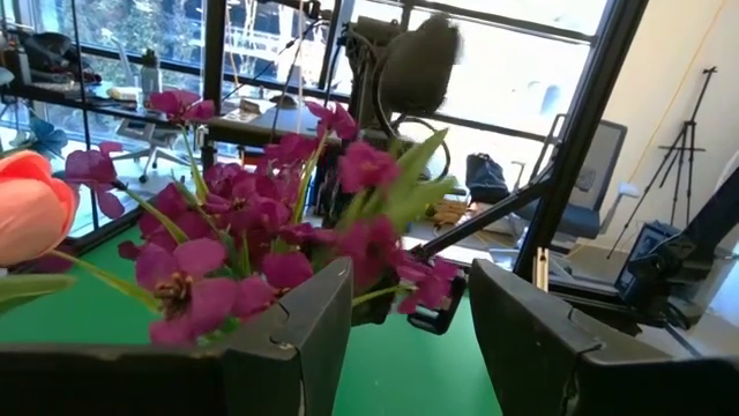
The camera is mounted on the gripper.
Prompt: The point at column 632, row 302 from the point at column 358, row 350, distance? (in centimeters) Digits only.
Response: 56.0

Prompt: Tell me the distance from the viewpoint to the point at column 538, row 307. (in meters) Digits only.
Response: 0.073

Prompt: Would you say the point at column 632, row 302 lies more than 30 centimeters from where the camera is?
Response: yes

